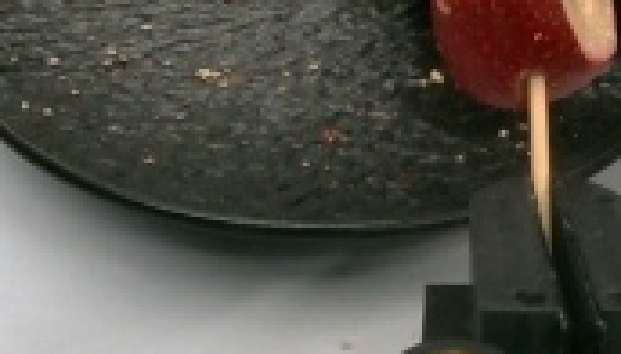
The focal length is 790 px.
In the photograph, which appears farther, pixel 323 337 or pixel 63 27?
pixel 63 27

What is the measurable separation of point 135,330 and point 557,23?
0.373ft

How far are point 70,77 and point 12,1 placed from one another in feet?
0.115

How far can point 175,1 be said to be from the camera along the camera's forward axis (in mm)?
245

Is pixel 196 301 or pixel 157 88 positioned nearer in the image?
pixel 196 301

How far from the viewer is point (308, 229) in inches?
6.61

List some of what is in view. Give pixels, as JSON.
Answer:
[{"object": "thin wooden skewer", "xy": [543, 139]}]

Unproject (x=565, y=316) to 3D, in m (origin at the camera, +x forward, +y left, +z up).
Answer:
(0.082, -0.028, -0.015)

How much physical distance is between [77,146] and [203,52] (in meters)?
0.054

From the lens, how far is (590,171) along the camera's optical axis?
18.0cm

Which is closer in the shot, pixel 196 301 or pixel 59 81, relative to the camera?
pixel 196 301

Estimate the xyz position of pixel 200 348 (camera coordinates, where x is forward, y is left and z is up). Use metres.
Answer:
(0.174, 0.023, -0.037)

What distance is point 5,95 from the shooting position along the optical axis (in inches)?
7.83

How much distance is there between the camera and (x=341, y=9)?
24.5 cm

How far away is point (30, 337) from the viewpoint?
0.588 feet

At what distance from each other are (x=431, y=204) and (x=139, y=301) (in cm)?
6.9

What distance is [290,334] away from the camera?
17.6 centimetres

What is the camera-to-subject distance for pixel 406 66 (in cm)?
22.4
